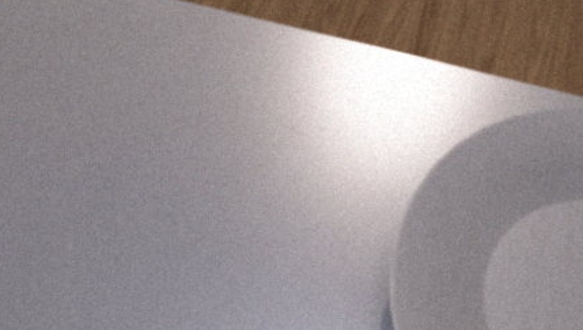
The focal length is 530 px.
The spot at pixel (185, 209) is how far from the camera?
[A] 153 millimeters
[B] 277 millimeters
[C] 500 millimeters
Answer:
[B] 277 millimeters
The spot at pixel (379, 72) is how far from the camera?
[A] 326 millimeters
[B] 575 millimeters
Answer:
[A] 326 millimeters
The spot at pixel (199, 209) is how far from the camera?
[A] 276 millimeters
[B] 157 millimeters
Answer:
[A] 276 millimeters
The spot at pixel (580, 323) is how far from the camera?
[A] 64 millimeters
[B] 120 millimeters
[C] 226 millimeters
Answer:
[C] 226 millimeters
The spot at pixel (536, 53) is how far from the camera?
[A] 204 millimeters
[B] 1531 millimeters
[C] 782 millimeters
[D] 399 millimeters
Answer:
[B] 1531 millimeters
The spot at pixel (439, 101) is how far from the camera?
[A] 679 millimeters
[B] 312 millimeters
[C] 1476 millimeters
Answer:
[B] 312 millimeters
